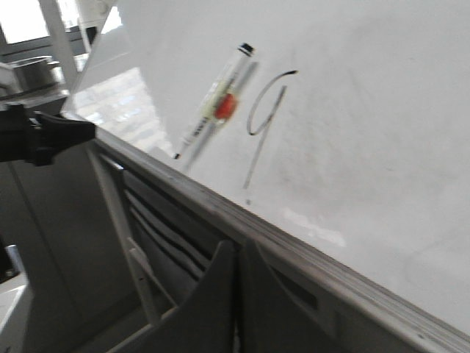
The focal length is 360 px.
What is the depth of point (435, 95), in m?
0.232
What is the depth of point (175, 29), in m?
0.527
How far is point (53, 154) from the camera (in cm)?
44.8
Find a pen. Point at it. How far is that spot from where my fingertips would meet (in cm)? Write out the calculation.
Where the fingertips would meet: pixel (240, 266), depth ≈ 11.7 cm
Pen: pixel (216, 98), depth ≈ 37.3 cm
Ahead = object depth - fingertip depth = 37.3 - 11.7 = 25.6 cm
Right of the fingertips ≈ -2.3 cm
Down from the fingertips ≈ -10.4 cm
Total distance = √(ahead² + right² + down²) = √(25.6² + (-2.3)² + (-10.4)²) = 27.7 cm
